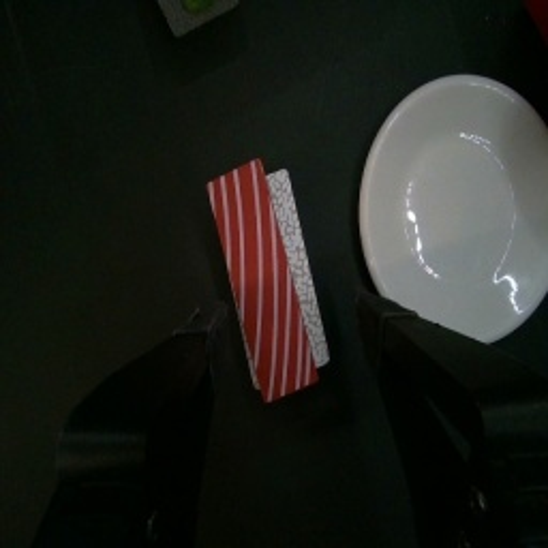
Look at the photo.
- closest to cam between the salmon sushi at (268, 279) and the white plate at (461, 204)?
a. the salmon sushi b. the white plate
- a. the salmon sushi
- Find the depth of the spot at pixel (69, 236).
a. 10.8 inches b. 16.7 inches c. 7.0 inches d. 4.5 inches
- c. 7.0 inches
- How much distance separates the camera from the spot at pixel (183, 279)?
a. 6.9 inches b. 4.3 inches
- a. 6.9 inches
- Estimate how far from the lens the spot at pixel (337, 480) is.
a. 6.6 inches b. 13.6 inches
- a. 6.6 inches
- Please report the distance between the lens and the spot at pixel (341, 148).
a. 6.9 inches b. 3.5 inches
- a. 6.9 inches
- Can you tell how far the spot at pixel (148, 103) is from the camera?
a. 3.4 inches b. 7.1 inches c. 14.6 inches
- b. 7.1 inches
